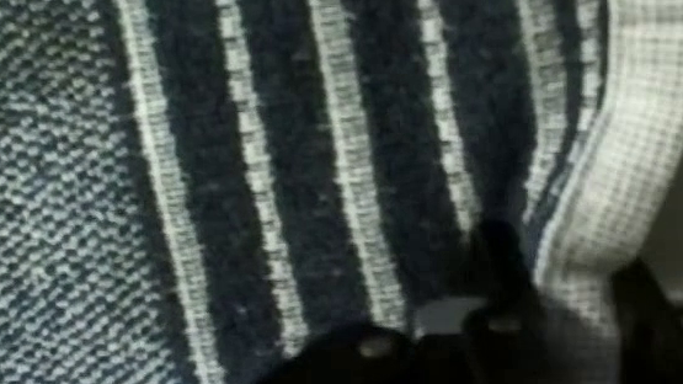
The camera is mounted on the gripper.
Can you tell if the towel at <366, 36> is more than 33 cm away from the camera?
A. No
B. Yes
A
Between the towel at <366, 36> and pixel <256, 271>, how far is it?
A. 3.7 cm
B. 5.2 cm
B
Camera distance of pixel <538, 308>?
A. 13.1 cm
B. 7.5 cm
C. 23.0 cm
A
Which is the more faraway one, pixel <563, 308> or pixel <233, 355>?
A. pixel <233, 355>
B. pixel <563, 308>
A
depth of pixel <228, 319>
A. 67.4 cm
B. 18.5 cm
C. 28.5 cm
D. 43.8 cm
B
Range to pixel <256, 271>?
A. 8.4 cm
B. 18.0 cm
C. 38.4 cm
B
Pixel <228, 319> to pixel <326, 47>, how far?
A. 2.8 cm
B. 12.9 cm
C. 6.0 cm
C
